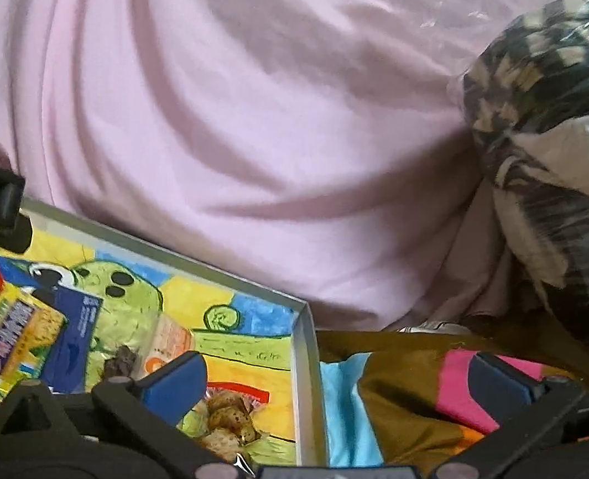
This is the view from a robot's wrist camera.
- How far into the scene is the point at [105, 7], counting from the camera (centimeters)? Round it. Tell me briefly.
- The estimated depth of the point at [105, 7] from the camera is 41 cm.
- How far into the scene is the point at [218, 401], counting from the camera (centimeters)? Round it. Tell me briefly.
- The estimated depth of the point at [218, 401] from the camera is 26 cm.
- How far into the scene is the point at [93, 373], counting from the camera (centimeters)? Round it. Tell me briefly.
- The estimated depth of the point at [93, 373] from the camera is 25 cm.
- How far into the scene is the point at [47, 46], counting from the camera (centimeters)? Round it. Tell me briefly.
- The estimated depth of the point at [47, 46] from the camera is 38 cm.
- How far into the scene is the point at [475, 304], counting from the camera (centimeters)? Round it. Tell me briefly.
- The estimated depth of the point at [475, 304] from the camera is 47 cm.
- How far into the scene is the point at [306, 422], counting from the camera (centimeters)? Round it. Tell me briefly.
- The estimated depth of the point at [306, 422] from the camera is 28 cm.
